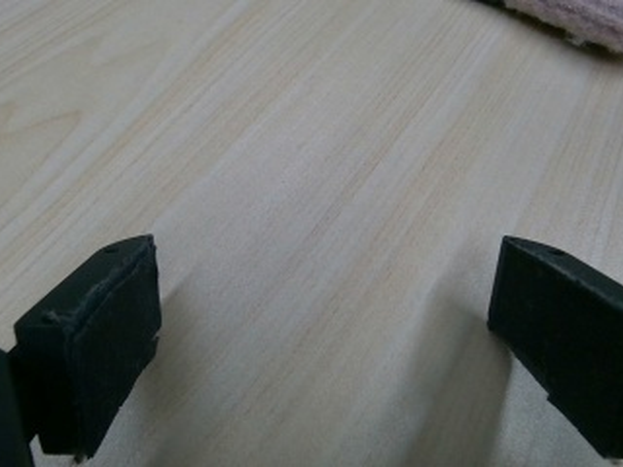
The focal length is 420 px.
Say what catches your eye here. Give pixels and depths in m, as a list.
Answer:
- pink cuff (586, 20): 0.145 m

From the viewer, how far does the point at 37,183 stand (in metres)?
0.118

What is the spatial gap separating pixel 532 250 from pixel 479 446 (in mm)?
45

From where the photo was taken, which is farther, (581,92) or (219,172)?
(581,92)

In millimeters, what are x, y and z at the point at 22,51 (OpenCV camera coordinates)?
(-102, -64, 143)

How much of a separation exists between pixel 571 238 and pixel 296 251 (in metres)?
0.076

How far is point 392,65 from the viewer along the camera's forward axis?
0.484 ft

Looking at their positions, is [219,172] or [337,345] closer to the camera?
[337,345]

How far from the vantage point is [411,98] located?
14.0 centimetres

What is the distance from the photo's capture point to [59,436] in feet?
0.198

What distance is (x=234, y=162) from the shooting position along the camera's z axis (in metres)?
0.125

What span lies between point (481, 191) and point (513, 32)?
7.5 cm

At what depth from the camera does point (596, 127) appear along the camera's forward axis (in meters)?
0.138

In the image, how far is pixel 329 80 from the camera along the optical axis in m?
0.143

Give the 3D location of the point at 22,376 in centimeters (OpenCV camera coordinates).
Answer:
(-4.2, 2.1, 5.8)

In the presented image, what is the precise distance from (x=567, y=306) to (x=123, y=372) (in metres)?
0.078

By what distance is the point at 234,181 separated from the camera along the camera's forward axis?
0.122 m

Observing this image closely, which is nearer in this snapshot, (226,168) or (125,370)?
(125,370)
